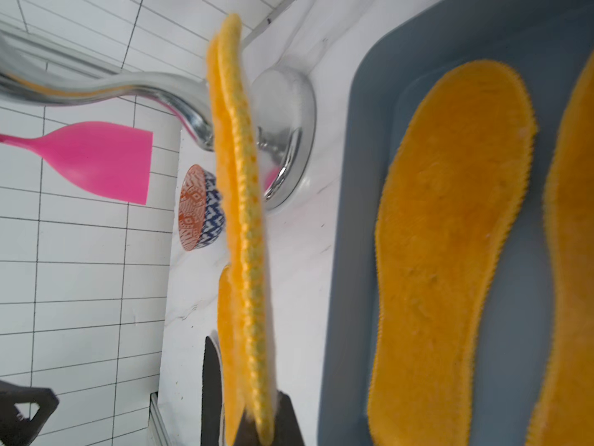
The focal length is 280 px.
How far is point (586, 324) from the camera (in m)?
0.116
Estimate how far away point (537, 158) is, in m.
0.138
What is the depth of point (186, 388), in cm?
55.5
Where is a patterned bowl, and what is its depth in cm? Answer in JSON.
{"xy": [205, 211], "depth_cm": 36.4}
